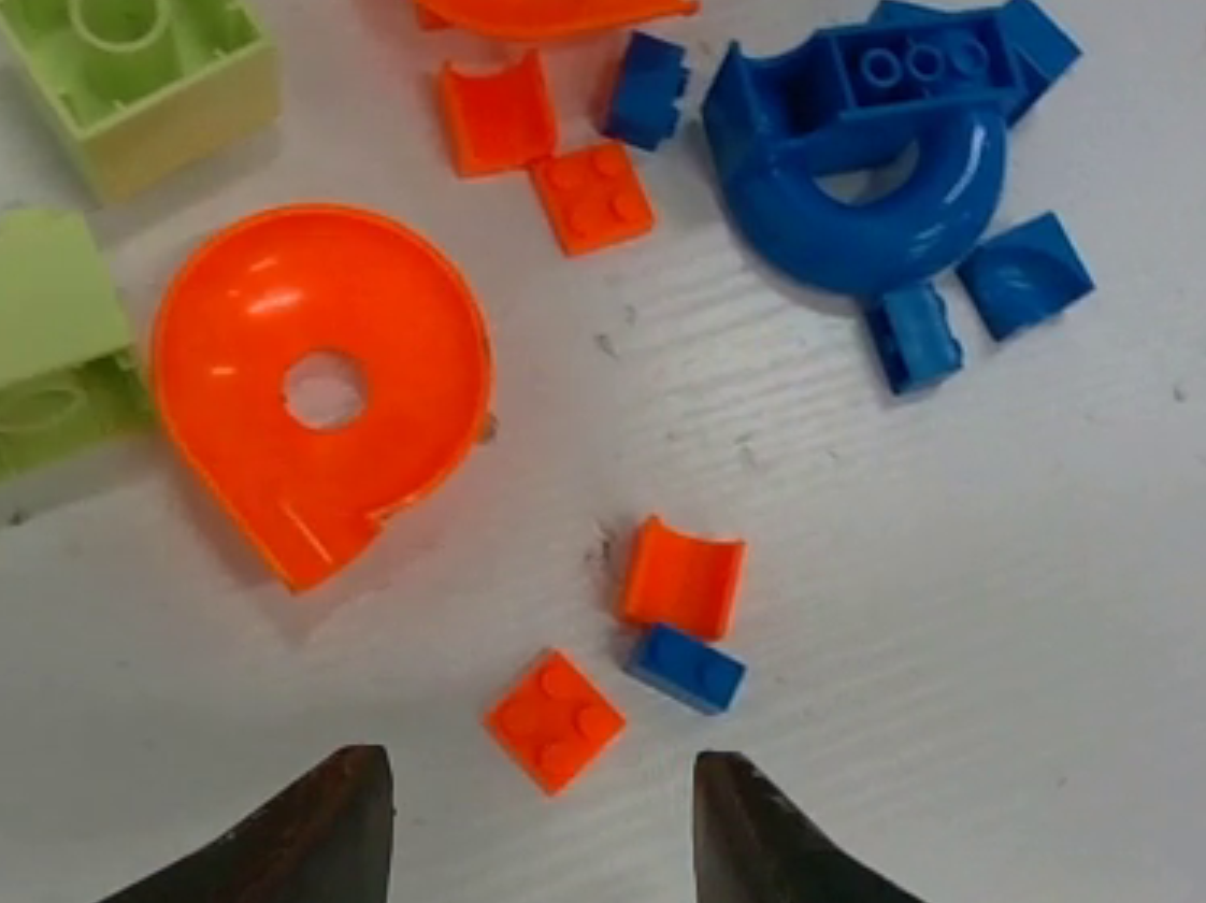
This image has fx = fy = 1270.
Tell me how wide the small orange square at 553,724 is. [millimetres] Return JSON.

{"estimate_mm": 17}

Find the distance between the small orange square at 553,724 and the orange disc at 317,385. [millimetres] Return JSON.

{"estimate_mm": 63}

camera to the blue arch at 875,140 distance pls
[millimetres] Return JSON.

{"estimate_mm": 206}

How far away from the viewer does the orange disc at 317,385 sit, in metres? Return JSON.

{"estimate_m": 0.192}

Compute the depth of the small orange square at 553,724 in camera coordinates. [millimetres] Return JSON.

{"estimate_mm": 191}

